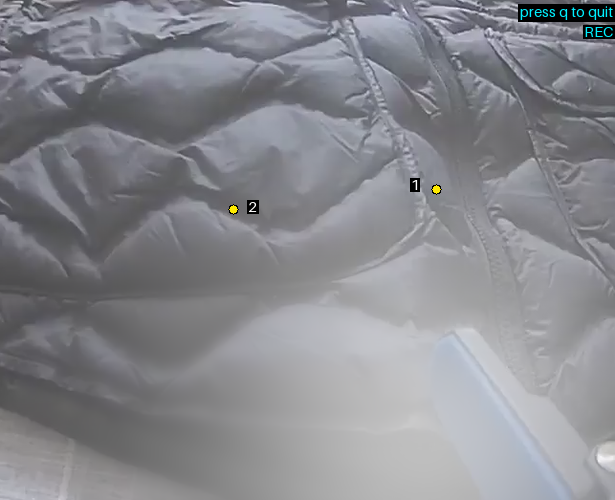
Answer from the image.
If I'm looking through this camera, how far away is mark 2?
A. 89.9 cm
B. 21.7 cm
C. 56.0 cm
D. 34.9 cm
B

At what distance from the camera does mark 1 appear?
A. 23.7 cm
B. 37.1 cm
A

